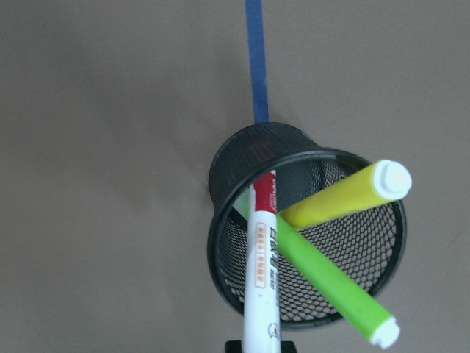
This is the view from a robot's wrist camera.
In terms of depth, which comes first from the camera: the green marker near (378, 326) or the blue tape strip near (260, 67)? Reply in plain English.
The green marker near (378, 326) and the blue tape strip near (260, 67) differ in depth, and the closer of them is the green marker.
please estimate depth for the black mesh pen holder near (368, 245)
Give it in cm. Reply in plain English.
The black mesh pen holder near (368, 245) appears at a camera distance of 17.5cm.
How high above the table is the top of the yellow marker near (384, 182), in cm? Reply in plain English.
Measured up from the table, the highest point of the yellow marker near (384, 182) is at 11.7cm.
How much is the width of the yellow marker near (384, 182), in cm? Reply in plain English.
The yellow marker near (384, 182) is roughly 1.5cm across.
